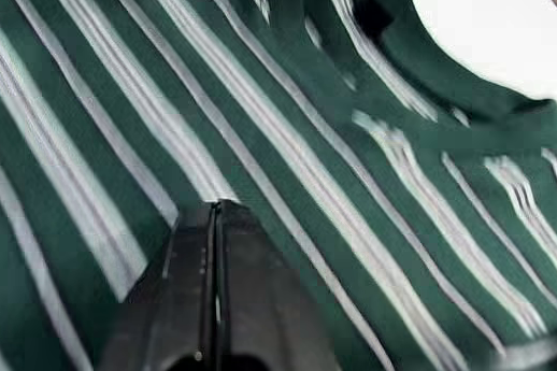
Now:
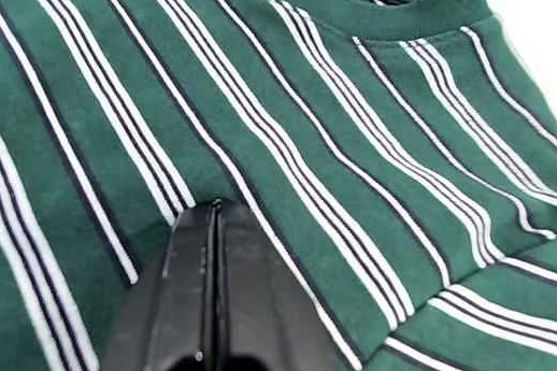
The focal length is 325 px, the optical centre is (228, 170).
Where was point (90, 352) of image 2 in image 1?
out of view
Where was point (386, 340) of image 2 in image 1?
out of view
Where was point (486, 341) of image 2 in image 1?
out of view
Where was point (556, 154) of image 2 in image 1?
out of view
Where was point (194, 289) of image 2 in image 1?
on the gripper
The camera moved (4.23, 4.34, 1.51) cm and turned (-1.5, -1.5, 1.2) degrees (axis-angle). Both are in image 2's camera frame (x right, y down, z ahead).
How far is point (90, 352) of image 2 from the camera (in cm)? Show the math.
Same point in image 1: out of view, so can't triangulate
Estimated depth ≈ 8.4 cm
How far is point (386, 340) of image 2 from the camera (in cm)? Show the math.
Same point in image 1: out of view, so can't triangulate
Estimated depth ≈ 9.3 cm
